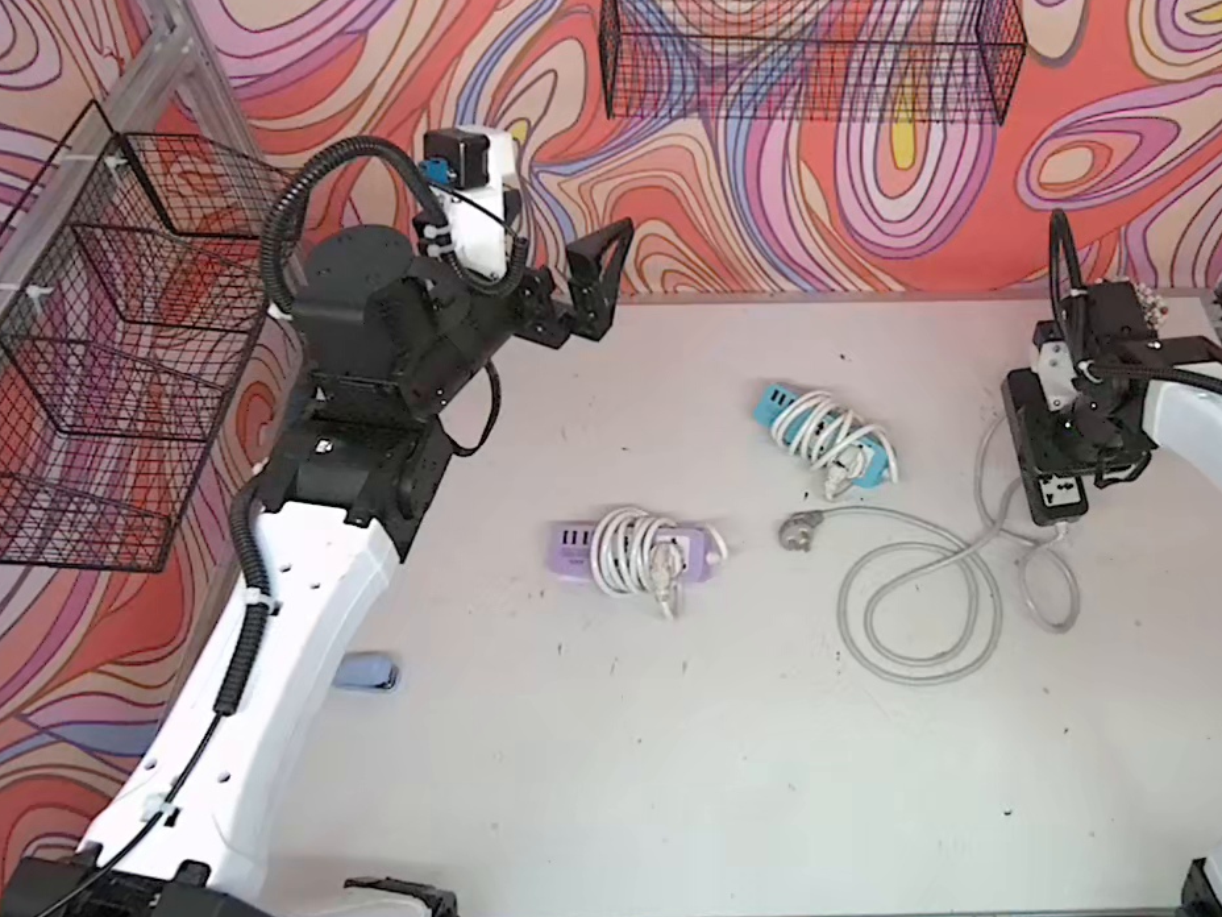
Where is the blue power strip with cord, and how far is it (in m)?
(850, 455), 0.996 m
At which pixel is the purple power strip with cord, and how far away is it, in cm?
(634, 552), 91.9 cm
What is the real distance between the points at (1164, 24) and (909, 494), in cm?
55.4
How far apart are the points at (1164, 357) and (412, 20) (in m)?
0.782
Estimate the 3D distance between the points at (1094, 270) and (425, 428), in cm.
96.8
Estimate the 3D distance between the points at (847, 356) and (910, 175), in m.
0.225
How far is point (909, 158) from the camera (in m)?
1.119
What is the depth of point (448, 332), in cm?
58.1
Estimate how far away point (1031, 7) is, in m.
0.979
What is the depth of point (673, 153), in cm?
110.4
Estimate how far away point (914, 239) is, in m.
1.208
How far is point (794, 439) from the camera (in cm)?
102.7
